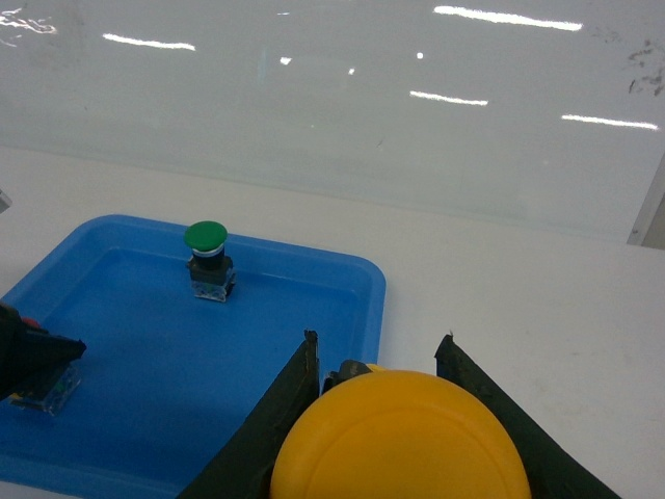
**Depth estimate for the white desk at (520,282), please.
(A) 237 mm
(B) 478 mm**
B

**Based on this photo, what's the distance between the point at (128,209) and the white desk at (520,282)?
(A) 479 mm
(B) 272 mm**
A

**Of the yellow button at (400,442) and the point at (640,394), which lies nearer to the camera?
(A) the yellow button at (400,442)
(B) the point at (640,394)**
A

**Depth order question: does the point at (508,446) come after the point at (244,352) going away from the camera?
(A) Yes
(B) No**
B

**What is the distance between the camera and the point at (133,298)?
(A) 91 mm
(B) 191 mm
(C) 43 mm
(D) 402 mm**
D

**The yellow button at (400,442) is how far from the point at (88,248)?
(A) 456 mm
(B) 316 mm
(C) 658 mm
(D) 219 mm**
A

